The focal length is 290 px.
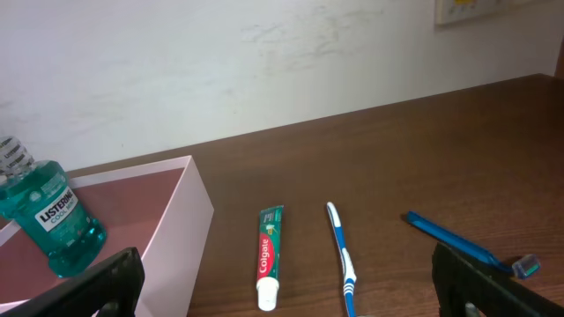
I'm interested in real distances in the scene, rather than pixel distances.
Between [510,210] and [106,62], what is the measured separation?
0.682 meters

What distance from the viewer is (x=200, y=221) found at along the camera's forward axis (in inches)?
13.83

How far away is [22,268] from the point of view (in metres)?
0.315

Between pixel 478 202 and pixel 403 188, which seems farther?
pixel 403 188

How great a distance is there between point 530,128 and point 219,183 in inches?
19.32

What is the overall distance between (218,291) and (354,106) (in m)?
0.466

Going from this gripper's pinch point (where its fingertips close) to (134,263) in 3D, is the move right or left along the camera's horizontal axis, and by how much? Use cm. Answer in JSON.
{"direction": "left", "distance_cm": 4.6}

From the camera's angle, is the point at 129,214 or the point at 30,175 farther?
the point at 129,214

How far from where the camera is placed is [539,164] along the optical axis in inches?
14.04

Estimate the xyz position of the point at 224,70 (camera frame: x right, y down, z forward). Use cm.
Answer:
(-11.0, -17.5, 56.9)

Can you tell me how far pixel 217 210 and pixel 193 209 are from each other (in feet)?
0.257

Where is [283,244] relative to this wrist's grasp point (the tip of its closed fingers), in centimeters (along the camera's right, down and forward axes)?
(0.5, 6.5, 23.4)

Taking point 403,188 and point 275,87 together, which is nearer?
point 403,188

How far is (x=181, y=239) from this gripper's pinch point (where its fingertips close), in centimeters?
22.5

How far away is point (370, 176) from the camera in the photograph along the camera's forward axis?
0.406 meters

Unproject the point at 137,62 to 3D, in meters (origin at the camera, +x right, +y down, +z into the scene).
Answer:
(-0.278, -0.187, 0.555)

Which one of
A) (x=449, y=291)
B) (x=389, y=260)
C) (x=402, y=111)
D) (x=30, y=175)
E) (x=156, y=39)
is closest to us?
(x=449, y=291)

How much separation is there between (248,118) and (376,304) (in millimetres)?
457

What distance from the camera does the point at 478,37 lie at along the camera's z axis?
55.4 cm

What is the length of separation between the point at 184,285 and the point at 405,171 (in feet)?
1.033

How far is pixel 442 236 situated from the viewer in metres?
0.287

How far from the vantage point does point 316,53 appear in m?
0.559

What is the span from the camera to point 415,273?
26.3 cm

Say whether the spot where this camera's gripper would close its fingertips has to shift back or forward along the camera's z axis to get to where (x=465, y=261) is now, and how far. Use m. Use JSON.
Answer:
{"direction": "back", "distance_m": 0.017}

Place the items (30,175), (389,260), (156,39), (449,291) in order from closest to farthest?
(449,291), (389,260), (30,175), (156,39)

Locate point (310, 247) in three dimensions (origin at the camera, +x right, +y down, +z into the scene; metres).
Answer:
(0.034, 0.100, 0.316)

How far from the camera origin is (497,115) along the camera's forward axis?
1.579ft
